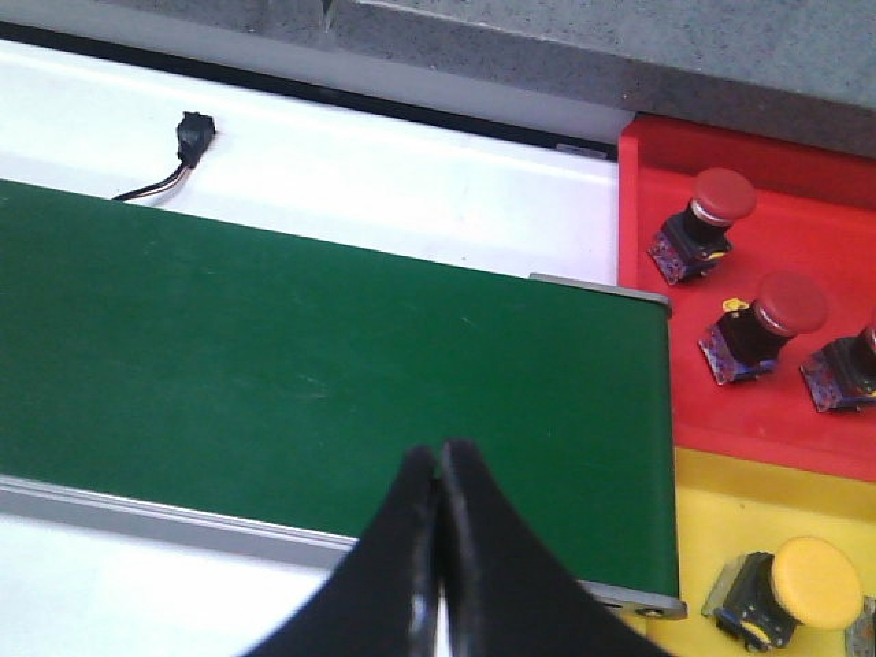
Without any mirroring error, which side of the gripper does the red button at 722,192 show up on in the camera image, right or left? Format: JSON -> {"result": "right"}
If the photo were mistakenly rotated 180 degrees and then flipped top-to-bottom, which side of centre would the yellow button at 816,585 be on, right or left? Format: JSON -> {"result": "left"}
Reading the photo as a north-up map, which of the red button at 722,192 or the yellow button at 816,585 would you reach first when walking in from its southern edge? Format: JSON -> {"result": "the yellow button"}
